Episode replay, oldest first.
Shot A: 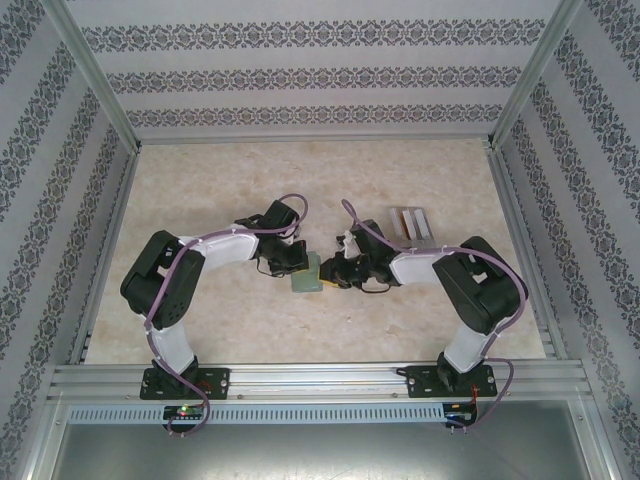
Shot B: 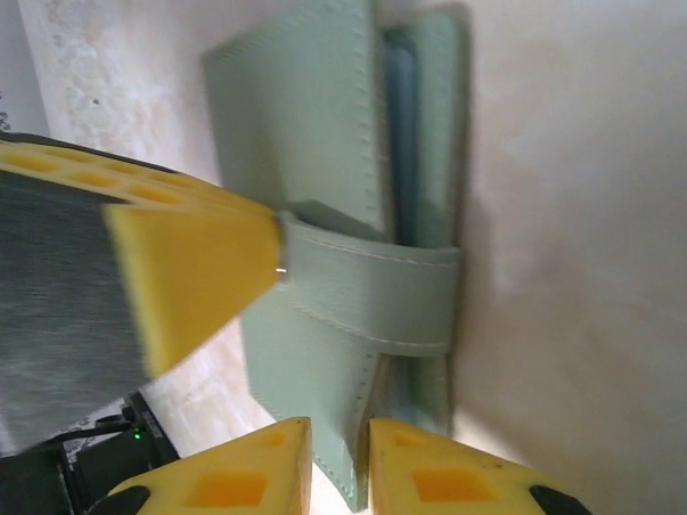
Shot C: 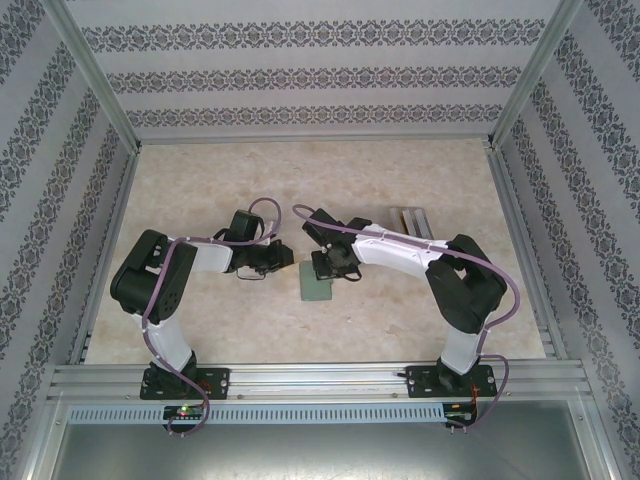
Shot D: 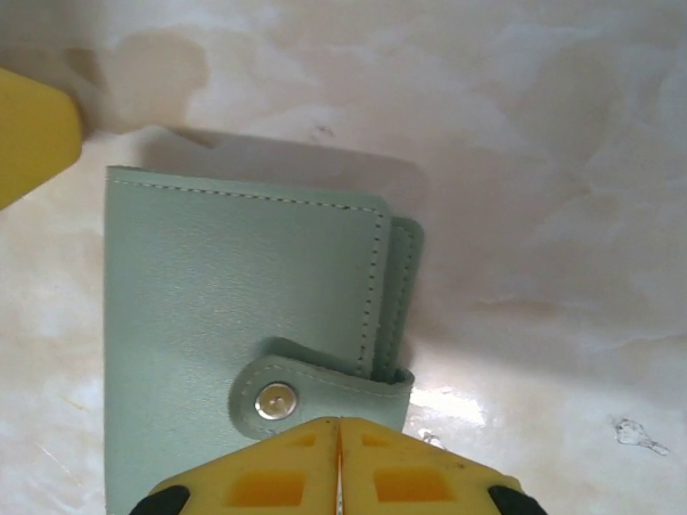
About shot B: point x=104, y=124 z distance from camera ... 12 in.
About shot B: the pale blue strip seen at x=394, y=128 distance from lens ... 3 in.
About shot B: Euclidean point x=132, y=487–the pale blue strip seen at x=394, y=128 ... 3 in.
